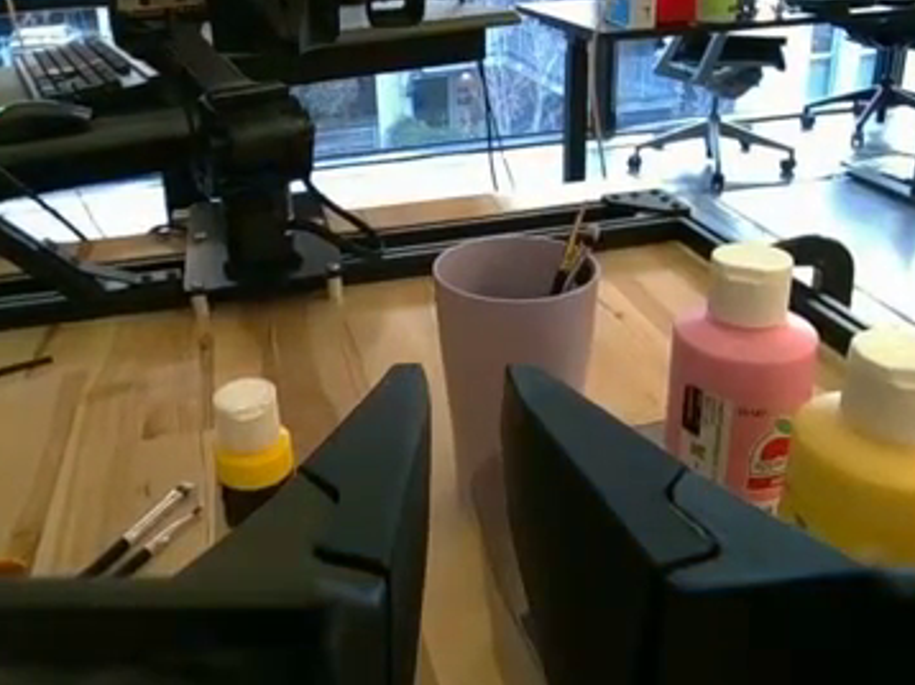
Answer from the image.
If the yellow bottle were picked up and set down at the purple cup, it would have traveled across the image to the left.
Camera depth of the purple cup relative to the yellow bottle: farther.
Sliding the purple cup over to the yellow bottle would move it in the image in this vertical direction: down.
